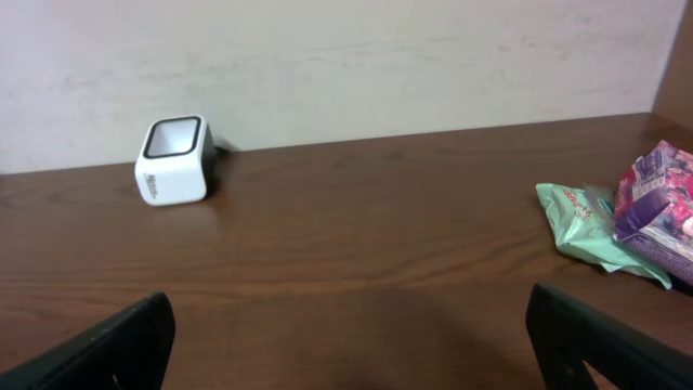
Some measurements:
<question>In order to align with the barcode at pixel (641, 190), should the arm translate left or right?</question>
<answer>right</answer>
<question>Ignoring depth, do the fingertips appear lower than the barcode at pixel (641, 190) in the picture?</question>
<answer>yes</answer>
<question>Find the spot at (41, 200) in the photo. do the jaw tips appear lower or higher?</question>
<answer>lower</answer>
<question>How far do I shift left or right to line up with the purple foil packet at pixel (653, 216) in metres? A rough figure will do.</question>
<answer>right by 0.24 m</answer>
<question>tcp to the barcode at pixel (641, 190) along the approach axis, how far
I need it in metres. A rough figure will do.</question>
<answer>approximately 0.21 m</answer>
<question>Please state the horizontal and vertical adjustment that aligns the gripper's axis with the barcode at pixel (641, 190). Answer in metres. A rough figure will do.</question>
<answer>right by 0.26 m, down by 0.05 m</answer>
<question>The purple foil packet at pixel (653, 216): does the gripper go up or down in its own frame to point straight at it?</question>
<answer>down</answer>
